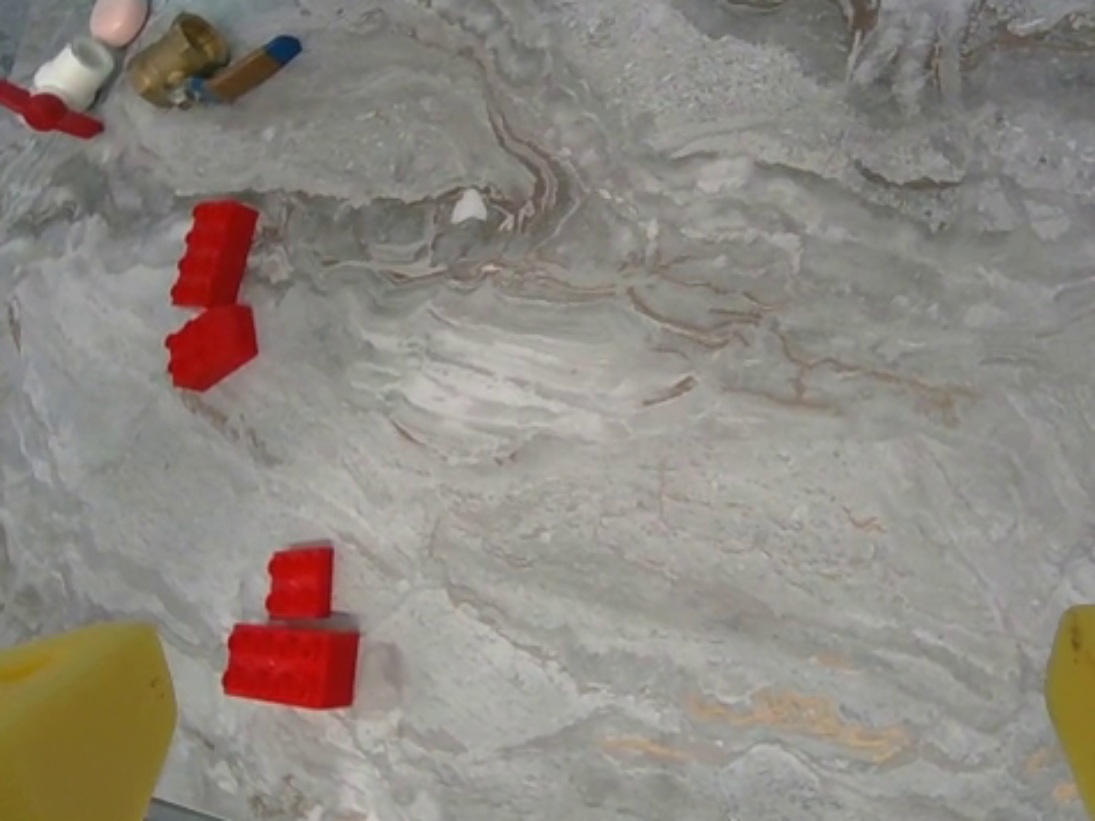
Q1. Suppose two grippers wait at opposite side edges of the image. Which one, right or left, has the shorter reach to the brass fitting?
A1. Left.

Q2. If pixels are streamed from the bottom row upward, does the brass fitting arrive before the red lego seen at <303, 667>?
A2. No.

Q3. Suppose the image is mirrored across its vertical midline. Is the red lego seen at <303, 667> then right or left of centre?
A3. Right.

